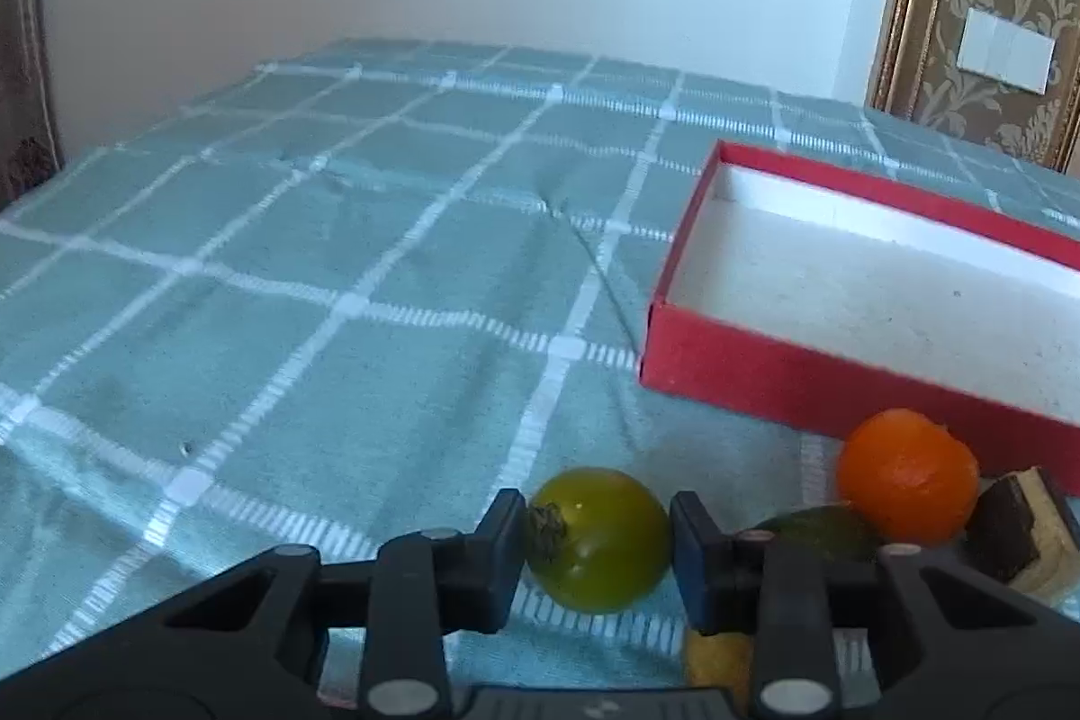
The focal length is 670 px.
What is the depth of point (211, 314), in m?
0.23
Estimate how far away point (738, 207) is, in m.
0.36
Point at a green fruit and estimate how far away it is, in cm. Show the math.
Pixel: (600, 550)
Endpoints: (598, 468), (598, 612)
Span in pixels = 612 - 468 = 144 px
Real span ≈ 3.3 cm
Distance = focal length × real span / span in pixels = 670 × 3.3 / 144 = 15.4 cm
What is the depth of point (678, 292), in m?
0.28
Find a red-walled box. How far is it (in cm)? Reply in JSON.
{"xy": [821, 298], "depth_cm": 28.7}
